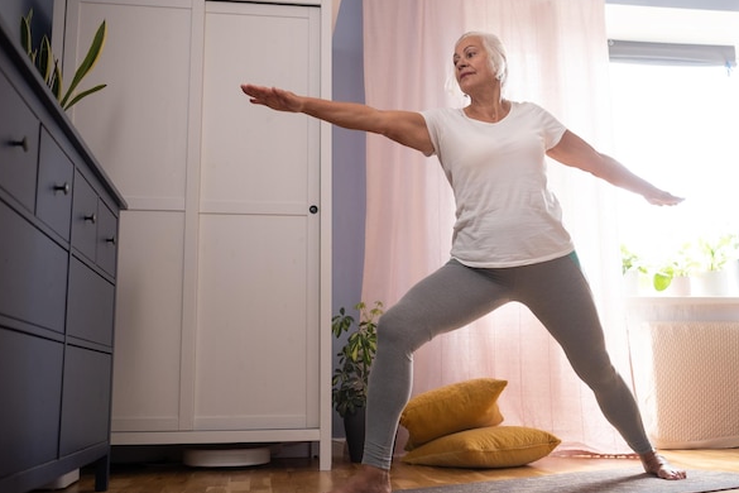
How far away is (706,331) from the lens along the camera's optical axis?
141 inches

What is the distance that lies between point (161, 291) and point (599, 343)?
5.03ft

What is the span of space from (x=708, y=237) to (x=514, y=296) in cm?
242

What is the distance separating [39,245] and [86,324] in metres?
0.51

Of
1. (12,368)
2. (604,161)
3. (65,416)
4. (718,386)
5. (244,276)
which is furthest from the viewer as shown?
(718,386)

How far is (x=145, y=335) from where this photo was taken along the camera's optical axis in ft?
9.04

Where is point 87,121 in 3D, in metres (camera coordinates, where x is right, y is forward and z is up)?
(-1.04, 2.86, 0.46)

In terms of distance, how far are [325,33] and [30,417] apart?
1.94m

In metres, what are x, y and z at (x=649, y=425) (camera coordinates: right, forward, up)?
(1.26, 3.45, -0.80)

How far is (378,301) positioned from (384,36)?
1228 millimetres

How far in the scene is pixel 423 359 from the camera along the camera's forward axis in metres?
3.33

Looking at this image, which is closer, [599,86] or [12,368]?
[12,368]

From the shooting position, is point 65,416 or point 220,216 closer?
point 65,416

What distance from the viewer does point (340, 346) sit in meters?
3.48

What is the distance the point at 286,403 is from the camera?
2791 mm

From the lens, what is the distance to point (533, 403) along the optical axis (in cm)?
333

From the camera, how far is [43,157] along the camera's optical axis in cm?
162

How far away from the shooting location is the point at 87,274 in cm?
208

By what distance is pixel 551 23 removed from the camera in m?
3.67

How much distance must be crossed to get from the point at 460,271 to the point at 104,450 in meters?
1.18

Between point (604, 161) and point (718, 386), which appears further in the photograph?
point (718, 386)

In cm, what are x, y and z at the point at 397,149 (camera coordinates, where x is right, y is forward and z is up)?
(13, 348, 43)

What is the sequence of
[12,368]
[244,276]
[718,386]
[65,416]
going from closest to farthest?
[12,368] → [65,416] → [244,276] → [718,386]
